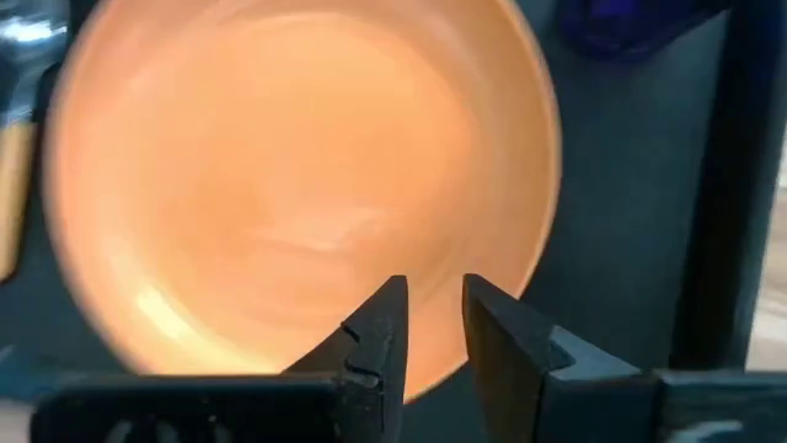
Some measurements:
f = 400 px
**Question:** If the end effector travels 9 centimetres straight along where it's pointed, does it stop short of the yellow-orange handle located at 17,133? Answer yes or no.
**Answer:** yes

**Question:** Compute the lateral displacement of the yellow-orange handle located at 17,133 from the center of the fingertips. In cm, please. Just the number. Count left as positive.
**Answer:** 24.0

